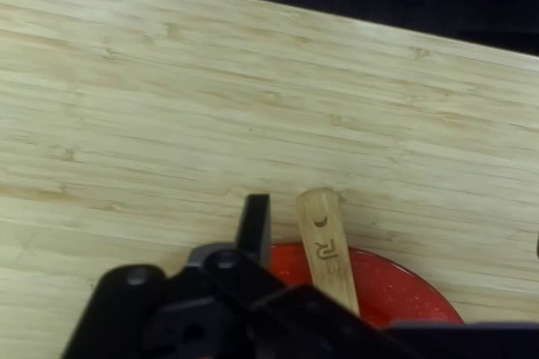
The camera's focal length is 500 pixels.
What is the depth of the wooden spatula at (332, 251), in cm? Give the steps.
Actual size ≈ 2.3 cm
Edges: (307, 257), (347, 249)
Size in pixels = √((347 - 307)² + (257 - 249)²) = 41 px
Depth = focal length · actual size / size in pixels = 500 · 2.3 / 41 = 28.0 cm
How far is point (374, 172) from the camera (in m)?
0.307
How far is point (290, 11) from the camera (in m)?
0.278
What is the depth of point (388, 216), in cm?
31.6
